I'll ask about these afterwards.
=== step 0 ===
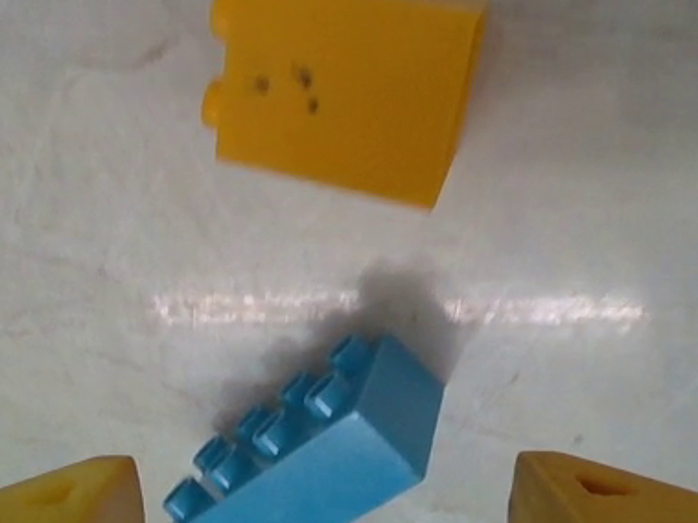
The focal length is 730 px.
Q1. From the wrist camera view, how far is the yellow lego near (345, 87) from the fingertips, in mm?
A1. approx 60 mm

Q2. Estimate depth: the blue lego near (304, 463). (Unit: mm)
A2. Around 141 mm.

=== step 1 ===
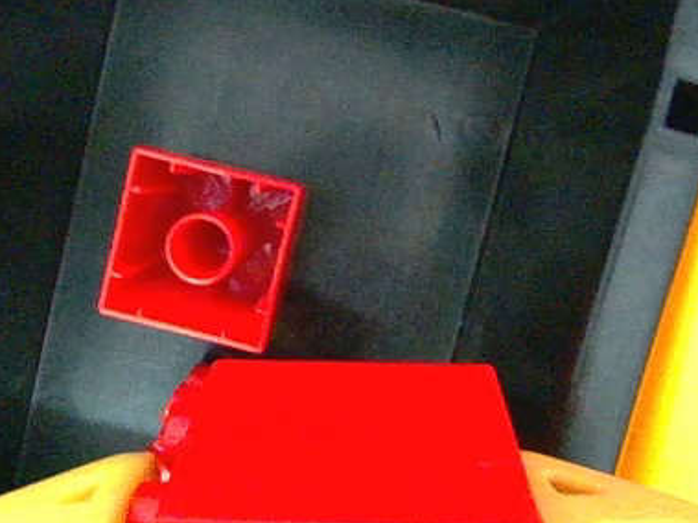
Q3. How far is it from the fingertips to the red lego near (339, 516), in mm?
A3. About 26 mm.

